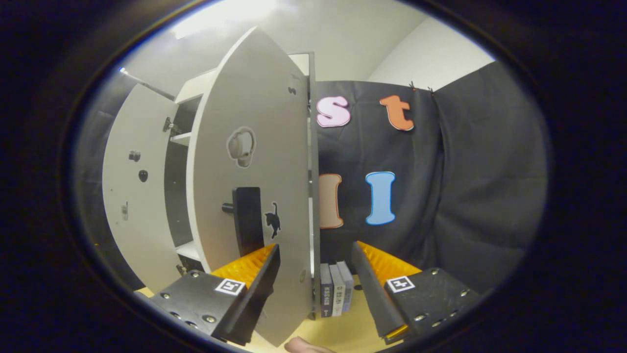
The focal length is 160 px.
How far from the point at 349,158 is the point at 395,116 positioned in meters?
0.42

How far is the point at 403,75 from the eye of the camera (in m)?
1.02

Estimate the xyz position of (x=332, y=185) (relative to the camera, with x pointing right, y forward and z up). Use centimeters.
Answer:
(9.1, 79.6, -2.7)

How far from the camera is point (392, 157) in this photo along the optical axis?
0.78 metres

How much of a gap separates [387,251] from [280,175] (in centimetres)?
88.2

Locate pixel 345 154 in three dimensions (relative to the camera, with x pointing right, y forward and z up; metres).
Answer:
(0.161, 0.804, 0.154)

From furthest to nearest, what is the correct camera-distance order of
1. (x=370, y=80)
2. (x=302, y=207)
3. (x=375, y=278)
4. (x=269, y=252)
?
(x=370, y=80), (x=302, y=207), (x=269, y=252), (x=375, y=278)

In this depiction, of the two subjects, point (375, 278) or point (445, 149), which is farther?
point (445, 149)

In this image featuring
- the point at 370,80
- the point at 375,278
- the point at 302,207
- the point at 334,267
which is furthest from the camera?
the point at 370,80

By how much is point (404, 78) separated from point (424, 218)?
143.0 centimetres

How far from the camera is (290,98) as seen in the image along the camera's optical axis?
0.27m

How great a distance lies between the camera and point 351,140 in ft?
2.63

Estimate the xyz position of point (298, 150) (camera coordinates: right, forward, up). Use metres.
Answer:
(-0.032, 0.297, 0.066)

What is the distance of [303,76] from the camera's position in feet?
1.11

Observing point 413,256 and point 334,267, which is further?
point 413,256

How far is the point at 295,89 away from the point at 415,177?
0.80 m

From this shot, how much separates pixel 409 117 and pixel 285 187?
0.92 metres

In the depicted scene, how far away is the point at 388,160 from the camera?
779 mm

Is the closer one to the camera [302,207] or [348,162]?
[302,207]

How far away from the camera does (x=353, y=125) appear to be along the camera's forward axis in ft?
2.63

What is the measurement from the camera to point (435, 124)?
28.18 inches

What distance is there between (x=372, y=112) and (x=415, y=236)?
88.7 centimetres

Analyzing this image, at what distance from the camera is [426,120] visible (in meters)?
0.73
